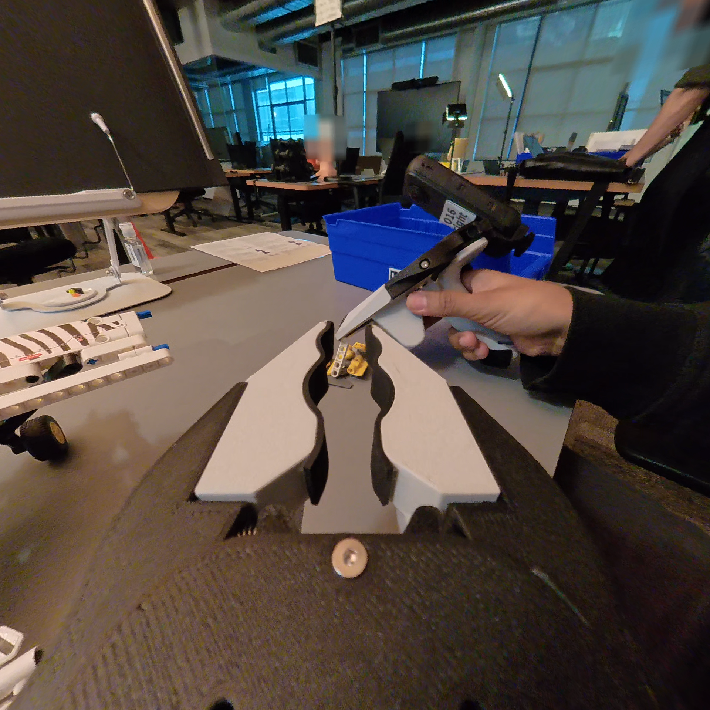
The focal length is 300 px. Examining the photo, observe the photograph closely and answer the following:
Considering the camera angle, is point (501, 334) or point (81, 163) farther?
point (81, 163)

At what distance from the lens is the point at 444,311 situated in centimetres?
24.9

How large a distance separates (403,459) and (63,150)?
0.493 m

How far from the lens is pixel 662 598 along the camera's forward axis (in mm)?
206

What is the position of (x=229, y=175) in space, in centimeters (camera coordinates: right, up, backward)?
(-162.6, 231.3, -384.6)

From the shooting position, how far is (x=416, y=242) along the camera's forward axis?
369 millimetres

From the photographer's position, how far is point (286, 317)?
0.399 meters

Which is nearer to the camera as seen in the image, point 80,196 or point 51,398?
point 51,398

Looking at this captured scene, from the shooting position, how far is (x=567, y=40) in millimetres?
4707

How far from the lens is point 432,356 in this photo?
32.1 cm

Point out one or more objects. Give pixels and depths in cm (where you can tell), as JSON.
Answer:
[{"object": "big dark screen", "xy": [416, 115]}, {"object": "bin", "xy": [368, 246], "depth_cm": 42.3}, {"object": "grey carpet floor", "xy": [199, 226], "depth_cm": 435.2}, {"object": "model plane", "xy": [69, 357], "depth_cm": 15.9}, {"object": "paper sheet", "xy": [261, 249], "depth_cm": 67.3}, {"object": "ceiling", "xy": [384, 15]}]

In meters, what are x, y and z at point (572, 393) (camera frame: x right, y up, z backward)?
(0.178, -0.031, -0.243)

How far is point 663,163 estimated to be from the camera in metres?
3.807

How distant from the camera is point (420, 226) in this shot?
1.852 ft

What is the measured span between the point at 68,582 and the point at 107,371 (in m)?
0.109

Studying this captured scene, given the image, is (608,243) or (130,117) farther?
(608,243)

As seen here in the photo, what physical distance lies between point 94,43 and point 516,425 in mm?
613

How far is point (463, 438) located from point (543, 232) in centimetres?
48.2
